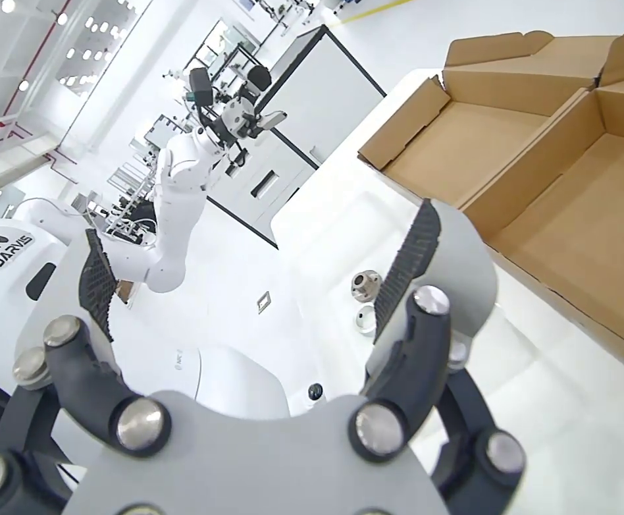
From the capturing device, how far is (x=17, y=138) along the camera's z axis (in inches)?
192.99

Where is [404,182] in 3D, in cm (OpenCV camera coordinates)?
(17.3, -14.4, 62.0)

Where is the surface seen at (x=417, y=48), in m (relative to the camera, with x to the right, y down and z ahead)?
(0.857, -1.675, 2.431)

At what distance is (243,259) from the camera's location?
274.0 centimetres

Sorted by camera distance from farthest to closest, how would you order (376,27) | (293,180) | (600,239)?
1. (376,27)
2. (293,180)
3. (600,239)

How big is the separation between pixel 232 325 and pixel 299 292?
1.687 meters

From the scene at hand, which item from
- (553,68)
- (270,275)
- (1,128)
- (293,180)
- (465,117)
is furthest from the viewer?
(1,128)

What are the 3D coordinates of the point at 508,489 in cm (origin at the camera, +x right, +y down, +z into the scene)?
(3.9, 4.6, 7.0)

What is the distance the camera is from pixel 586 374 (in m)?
0.312

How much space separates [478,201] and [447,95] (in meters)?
0.358

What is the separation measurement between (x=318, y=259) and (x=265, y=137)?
1.843 ft

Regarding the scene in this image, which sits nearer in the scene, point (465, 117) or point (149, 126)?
point (465, 117)

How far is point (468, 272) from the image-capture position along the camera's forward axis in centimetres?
9.0

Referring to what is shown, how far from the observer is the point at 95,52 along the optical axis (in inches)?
180.75

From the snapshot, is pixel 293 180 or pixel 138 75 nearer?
pixel 293 180

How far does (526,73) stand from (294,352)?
1.440 meters

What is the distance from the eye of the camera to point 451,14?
228.8 cm

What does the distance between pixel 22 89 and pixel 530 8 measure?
284.82 inches

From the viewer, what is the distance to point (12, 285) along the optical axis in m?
0.314

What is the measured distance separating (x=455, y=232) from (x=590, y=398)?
31.4 cm

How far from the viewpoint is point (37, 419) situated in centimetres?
6.8

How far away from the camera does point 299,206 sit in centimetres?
92.0

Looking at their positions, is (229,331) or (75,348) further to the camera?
(229,331)
